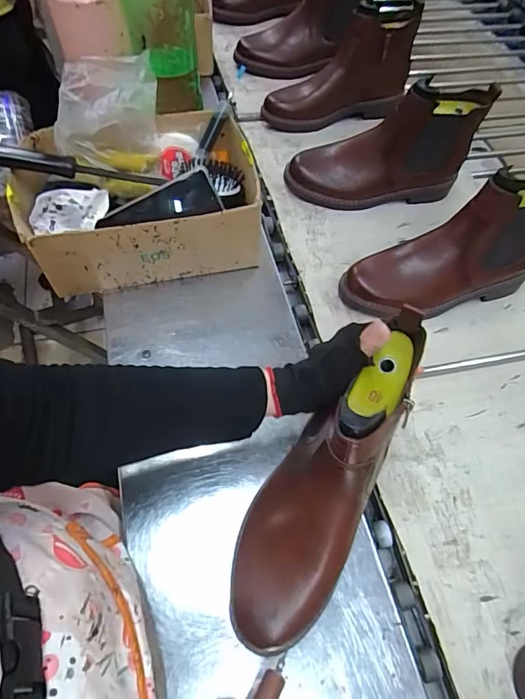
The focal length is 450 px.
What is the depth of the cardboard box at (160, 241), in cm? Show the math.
Edge pixels: (12, 223), (258, 181)
True size ≈ 32.7 cm
Size in pixels = √((258 − 12)² + (223 − 181)²) = 250 px
Distance from the camera = focal length × true size / size in pixels = 450 × 32.7 / 250 = 58.9 cm
